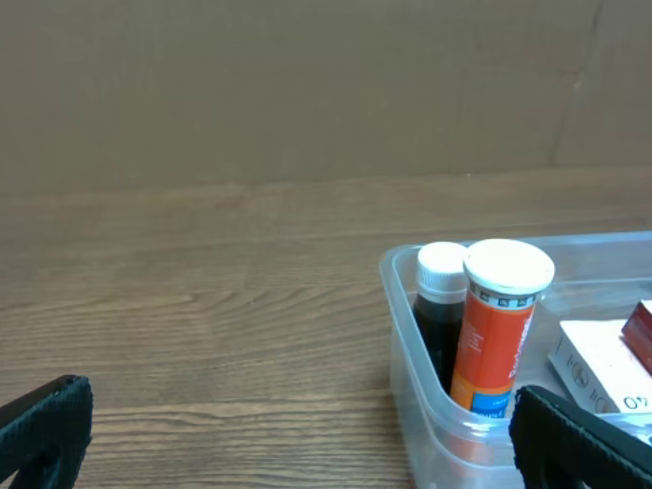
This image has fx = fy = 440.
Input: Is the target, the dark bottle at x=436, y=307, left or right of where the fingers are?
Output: Right.
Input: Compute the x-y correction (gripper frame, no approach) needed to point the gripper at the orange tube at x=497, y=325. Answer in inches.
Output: Aligning the claw with the orange tube at x=497, y=325 in the tool frame takes 3.2 inches to the right and 1.4 inches down.
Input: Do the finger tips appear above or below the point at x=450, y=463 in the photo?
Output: In the photo, the finger tips are above the point at x=450, y=463.
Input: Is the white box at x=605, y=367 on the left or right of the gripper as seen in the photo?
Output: Should be right.
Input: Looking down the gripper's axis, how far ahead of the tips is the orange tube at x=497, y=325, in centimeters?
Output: 7.8 centimeters from the fingertips.
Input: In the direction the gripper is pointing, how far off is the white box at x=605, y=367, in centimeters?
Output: 12.7 centimeters forward.
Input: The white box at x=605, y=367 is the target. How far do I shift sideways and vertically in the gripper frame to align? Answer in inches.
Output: The in-plane displacement from the gripper axis to the white box at x=605, y=367 amounts to 7.0 inches to the right and 4.1 inches down.
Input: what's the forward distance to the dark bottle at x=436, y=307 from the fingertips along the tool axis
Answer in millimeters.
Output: About 120 millimeters.
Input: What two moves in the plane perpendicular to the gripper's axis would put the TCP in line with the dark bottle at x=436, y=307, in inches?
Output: Move the gripper 2.8 inches to the right and 2.2 inches down.
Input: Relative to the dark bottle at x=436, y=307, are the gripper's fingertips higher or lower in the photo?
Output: In the photo, the gripper's fingertips appear lower than the dark bottle at x=436, y=307.
